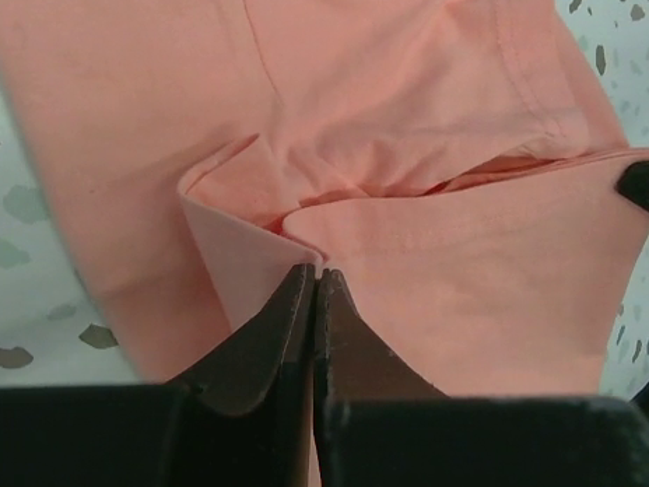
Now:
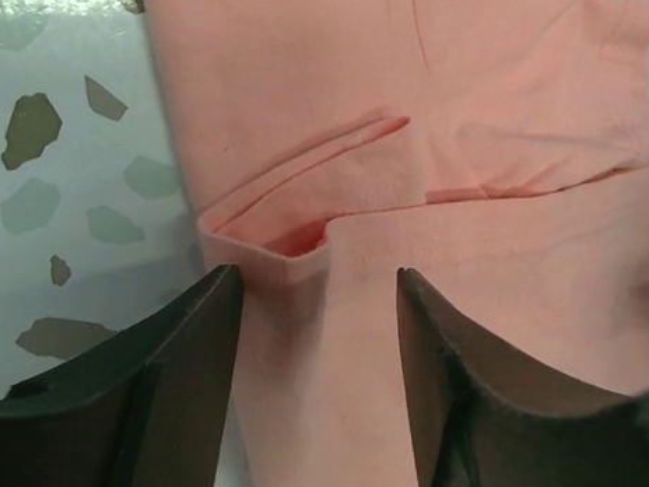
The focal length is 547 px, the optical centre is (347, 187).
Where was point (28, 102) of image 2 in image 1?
out of view
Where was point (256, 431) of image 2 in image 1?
hidden
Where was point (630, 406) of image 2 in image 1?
on the gripper
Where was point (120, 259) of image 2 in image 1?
[7, 281]
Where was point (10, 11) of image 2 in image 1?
out of view
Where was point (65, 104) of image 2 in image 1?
out of view
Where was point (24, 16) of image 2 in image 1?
out of view
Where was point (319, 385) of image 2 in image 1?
hidden
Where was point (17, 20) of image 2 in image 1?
out of view
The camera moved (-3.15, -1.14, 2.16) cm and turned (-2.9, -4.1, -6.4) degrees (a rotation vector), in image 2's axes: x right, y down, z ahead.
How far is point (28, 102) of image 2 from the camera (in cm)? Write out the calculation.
In image 1: out of view, so can't triangulate
Depth ≈ 13.8 cm
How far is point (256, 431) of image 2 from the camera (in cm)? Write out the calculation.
In image 1: hidden, so can't triangulate
Depth ≈ 17.6 cm
